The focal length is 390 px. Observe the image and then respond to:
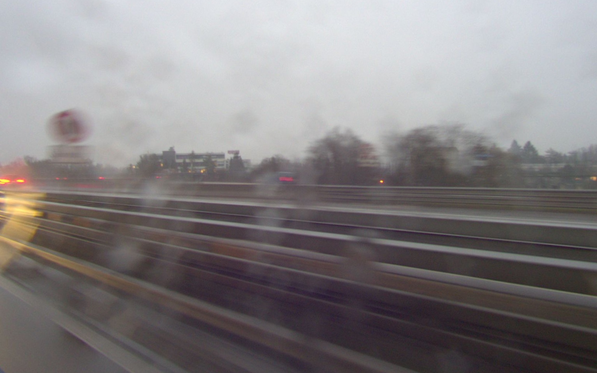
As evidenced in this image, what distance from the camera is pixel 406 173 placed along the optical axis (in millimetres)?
35632

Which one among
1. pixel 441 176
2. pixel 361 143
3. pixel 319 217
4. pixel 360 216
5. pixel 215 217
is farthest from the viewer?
pixel 441 176

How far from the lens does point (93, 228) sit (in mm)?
8949

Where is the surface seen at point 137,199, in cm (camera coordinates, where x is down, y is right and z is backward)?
(26, -323, -776)

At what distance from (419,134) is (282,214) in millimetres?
32178

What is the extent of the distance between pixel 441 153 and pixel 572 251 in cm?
3376

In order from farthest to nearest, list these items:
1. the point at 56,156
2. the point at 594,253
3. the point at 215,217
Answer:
the point at 56,156 → the point at 215,217 → the point at 594,253

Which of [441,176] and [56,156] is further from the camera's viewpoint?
[441,176]

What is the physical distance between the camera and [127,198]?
8731 mm

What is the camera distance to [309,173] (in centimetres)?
4426

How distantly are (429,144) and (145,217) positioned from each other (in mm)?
28988

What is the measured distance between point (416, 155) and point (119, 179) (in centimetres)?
3005

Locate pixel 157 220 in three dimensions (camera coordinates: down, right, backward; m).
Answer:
(0.67, -2.88, -7.91)

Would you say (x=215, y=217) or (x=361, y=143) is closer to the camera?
(x=215, y=217)

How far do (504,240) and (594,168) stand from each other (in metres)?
15.9

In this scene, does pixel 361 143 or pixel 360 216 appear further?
pixel 361 143

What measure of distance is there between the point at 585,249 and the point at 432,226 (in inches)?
49.3

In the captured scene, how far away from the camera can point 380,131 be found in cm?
1956

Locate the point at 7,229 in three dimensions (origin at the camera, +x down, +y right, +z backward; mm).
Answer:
(1062, -7453, -9882)

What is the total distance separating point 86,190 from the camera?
28.8 feet

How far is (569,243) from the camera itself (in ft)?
10.8

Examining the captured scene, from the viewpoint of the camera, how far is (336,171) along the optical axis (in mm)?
41306

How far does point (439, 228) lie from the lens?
12.8 feet
